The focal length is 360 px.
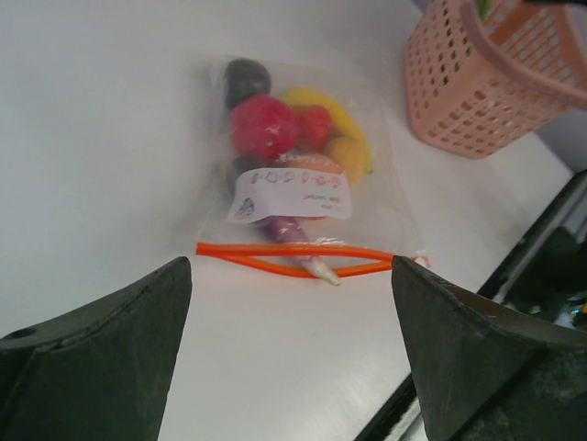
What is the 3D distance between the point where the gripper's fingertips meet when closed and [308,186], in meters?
0.209

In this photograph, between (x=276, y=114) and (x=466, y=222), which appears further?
(x=466, y=222)

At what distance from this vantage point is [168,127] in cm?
41.4

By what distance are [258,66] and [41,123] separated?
24.2cm

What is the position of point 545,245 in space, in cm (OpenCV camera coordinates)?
(37.8, 3.7, 53.5)

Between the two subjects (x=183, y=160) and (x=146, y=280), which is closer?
(x=146, y=280)

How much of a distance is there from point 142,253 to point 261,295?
4.93 inches

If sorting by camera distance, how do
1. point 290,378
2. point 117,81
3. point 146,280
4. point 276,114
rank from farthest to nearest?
point 117,81
point 276,114
point 290,378
point 146,280

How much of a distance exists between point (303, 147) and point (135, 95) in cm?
20.8

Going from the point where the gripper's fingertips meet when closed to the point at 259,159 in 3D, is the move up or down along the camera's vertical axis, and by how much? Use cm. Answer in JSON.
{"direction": "up", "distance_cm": 8.5}

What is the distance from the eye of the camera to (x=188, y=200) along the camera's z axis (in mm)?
386

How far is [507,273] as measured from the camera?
0.498 m

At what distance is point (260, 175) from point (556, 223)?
51.9 centimetres

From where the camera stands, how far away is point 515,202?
1.868 feet

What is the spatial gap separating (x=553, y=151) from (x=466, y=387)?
30.07 inches

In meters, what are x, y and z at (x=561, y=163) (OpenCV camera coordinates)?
(0.498, -0.107, 0.662)

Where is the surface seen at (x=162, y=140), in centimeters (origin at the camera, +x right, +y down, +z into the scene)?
(-15.2, -9.2, 40.5)

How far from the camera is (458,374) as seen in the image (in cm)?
8.9

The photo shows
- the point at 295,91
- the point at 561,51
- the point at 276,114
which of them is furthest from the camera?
the point at 561,51

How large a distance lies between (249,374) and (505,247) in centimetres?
41.2

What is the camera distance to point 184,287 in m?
0.140

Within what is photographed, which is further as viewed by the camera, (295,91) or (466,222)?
(466,222)

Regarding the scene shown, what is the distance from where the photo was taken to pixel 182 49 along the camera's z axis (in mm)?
469

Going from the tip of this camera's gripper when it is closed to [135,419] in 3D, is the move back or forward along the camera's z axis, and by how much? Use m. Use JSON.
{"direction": "back", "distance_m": 0.054}

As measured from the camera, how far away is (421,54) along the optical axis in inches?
21.53

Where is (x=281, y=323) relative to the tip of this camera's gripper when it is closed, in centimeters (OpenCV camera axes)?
(-1.3, 8.6, 21.6)

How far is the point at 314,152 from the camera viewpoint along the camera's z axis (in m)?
0.399
